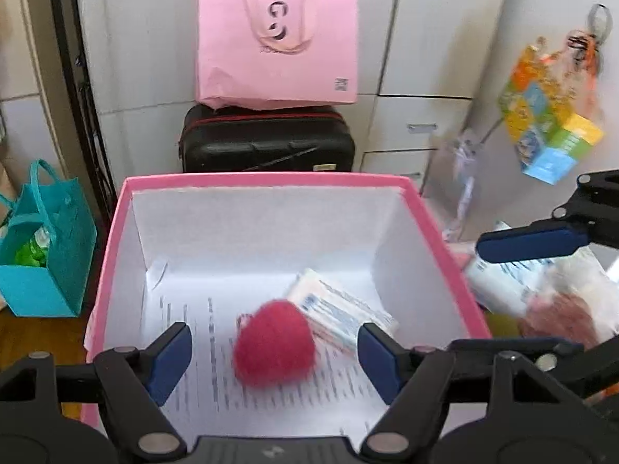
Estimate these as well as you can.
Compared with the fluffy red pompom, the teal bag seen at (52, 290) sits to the left in the photo.
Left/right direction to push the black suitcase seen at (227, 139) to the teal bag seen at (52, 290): left.
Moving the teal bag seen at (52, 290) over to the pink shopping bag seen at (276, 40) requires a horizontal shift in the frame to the right.
